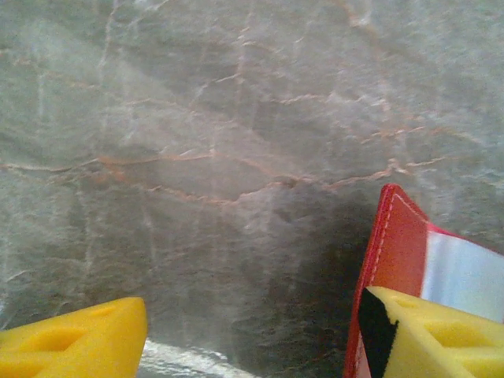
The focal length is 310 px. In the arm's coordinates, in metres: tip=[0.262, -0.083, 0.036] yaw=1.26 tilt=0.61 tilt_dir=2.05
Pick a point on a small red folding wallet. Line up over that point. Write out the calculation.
Small red folding wallet: pixel (417, 259)
Spot straight below the gripper: (222, 279)
Offset right in the image ≈ 0.088 m
Offset up in the image ≈ 0.000 m
Image right, in the arm's axes = (cos(yaw), sin(yaw)) = (cos(1.26), sin(1.26)) = (0.306, 0.952)
Image up, in the arm's axes = (-sin(yaw), cos(yaw)) = (-0.952, 0.306)
Move = offset right · image right + offset up · image up = 0.088 · (0.306, 0.952) + 0.000 · (-0.952, 0.306) = (0.027, 0.084) m
Target = tip + move = (0.262, -0.083) + (0.027, 0.084) = (0.289, 0.001) m
Length of the move = √(0.027² + 0.084²) = 0.088 m
Lined up to begin with (within 0.02 m)? 0.088 ≥ 0.02, so no
